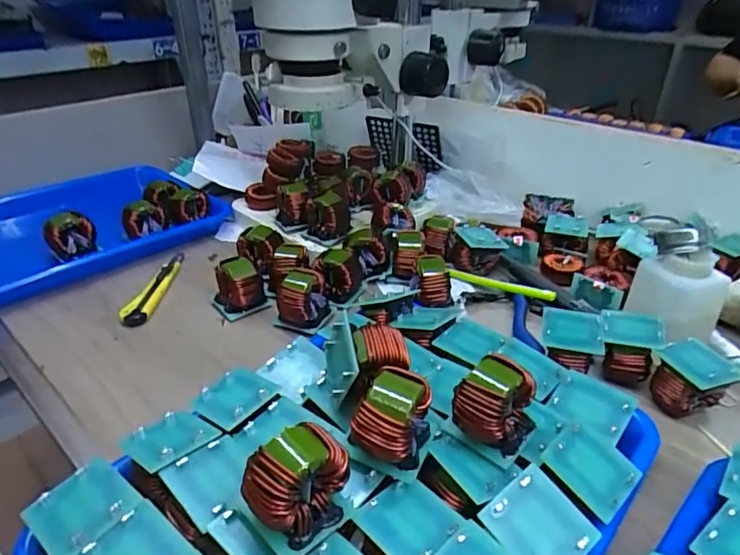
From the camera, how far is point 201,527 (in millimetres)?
265

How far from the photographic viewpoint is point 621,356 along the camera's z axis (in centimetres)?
41.7

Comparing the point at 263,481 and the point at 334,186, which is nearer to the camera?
the point at 263,481

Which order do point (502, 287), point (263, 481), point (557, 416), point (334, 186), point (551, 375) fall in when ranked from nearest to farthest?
1. point (263, 481)
2. point (557, 416)
3. point (551, 375)
4. point (502, 287)
5. point (334, 186)

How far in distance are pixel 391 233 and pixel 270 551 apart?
1.258ft

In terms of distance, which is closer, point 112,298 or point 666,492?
point 666,492

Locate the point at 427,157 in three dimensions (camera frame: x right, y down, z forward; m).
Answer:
(0.085, -0.178, 0.766)

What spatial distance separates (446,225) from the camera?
1.939 ft

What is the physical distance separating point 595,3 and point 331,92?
1819 millimetres

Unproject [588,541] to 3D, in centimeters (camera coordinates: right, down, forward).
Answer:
(11.0, 13.3, 26.1)

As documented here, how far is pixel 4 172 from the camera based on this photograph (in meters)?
1.080

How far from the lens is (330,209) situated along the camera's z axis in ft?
1.885

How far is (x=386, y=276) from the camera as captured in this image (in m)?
0.561

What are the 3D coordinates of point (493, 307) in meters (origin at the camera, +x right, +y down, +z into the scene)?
(0.127, 0.030, 0.530)

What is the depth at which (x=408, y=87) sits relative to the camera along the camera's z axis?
2.145ft

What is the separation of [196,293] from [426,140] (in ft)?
1.327

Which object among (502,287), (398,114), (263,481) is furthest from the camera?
(398,114)

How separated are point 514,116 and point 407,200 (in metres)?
0.194

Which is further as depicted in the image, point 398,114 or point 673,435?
point 398,114

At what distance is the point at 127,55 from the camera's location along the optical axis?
5.296 feet

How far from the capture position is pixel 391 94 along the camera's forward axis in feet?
2.212

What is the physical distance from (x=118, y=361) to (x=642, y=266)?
1.537 feet

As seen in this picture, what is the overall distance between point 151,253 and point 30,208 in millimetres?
237
